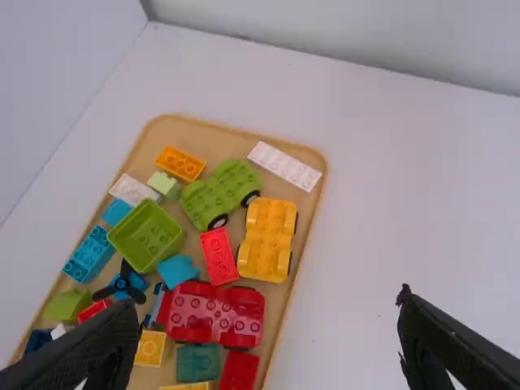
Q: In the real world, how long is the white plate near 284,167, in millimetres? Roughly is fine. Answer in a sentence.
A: The maximum extent of the white plate near 284,167 is roughly 95 mm.
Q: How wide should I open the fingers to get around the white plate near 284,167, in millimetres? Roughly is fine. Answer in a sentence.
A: The real width of the white plate near 284,167 is roughly 32 mm.
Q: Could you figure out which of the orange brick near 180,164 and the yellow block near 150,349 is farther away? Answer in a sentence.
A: When the orange brick near 180,164 and the yellow block near 150,349 are compared by camera distance, the farther is the orange brick.
